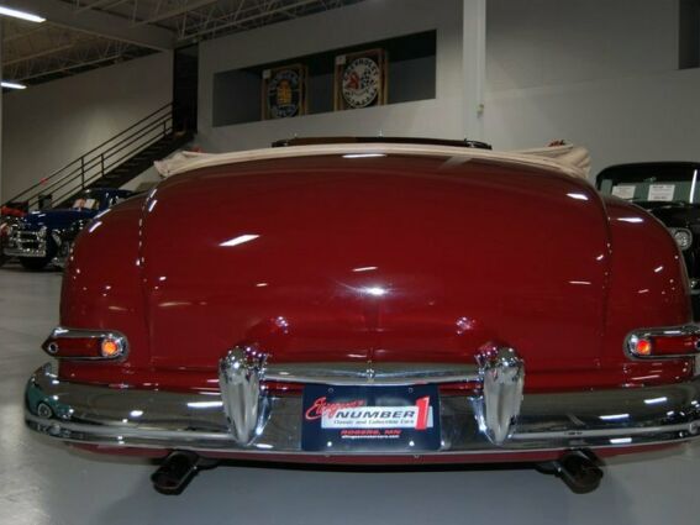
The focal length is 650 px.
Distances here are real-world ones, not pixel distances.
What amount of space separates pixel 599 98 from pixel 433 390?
33.3ft

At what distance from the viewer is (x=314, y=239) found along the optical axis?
5.33 ft

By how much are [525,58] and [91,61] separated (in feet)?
46.8

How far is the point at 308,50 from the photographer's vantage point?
14.6 metres

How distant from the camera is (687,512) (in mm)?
1906

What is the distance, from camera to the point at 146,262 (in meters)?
1.65

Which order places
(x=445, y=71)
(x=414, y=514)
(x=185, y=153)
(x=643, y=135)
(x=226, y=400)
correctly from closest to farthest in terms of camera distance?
(x=226, y=400) < (x=414, y=514) < (x=185, y=153) < (x=643, y=135) < (x=445, y=71)

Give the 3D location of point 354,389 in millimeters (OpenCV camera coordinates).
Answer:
(11, 286, 1466)

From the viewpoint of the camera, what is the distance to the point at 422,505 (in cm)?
194

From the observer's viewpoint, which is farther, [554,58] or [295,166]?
[554,58]

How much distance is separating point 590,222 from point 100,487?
171 centimetres

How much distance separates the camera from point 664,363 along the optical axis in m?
1.62

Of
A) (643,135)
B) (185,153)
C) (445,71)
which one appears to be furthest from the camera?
(445,71)

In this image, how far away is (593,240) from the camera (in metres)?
1.64

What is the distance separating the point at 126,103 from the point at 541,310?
19.2 meters

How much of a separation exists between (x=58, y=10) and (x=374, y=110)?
7.22 metres

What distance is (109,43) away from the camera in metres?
18.7

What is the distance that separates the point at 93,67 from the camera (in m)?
21.8

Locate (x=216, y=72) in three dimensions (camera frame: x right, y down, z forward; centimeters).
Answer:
(-336, -480, 1654)

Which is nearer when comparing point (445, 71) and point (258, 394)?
point (258, 394)

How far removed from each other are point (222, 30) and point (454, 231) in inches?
671

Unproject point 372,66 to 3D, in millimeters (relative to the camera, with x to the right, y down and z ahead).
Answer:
(476, -4182, 13883)

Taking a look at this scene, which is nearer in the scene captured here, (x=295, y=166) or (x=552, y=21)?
(x=295, y=166)
